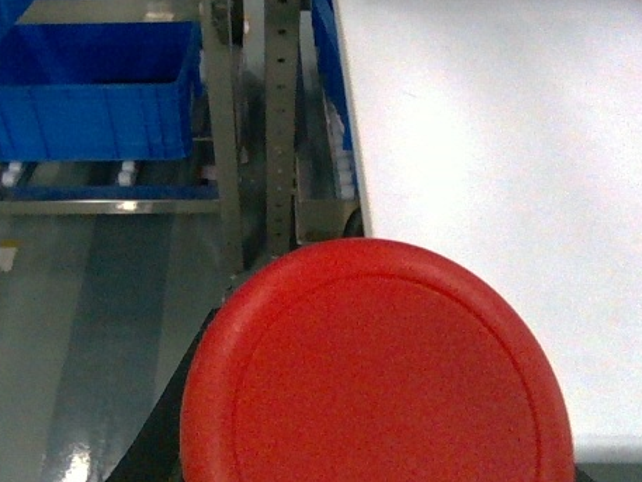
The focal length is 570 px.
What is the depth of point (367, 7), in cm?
58.7
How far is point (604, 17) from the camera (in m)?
0.572
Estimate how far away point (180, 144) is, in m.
1.099
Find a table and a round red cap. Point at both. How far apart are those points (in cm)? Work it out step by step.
Table: pixel (530, 176), depth ≈ 43.5 cm
Round red cap: pixel (375, 394), depth ≈ 6.3 cm
Gap in the image plane ≈ 19.7 cm
Depth gap = 43.5 − 6.3 = 37.2 cm
Straight-line distance = √(gap in the image plane² + depth gap²) = √(19.7² + 37.2²) = 42.1 cm
